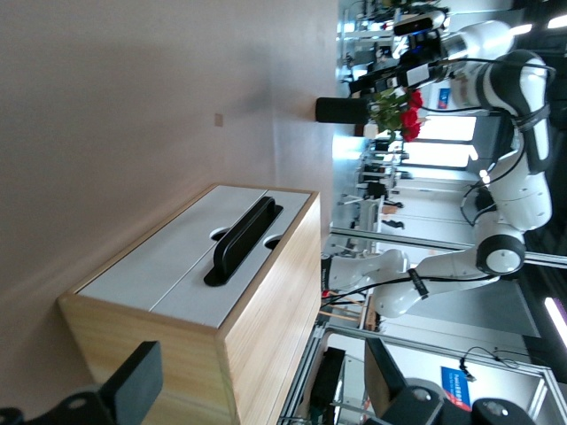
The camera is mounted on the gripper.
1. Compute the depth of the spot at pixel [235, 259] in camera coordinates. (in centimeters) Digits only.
40.8
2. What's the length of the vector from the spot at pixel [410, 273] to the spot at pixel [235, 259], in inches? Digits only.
32.5
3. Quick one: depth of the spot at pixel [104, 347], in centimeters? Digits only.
38.7
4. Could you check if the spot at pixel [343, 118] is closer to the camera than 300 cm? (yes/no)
yes
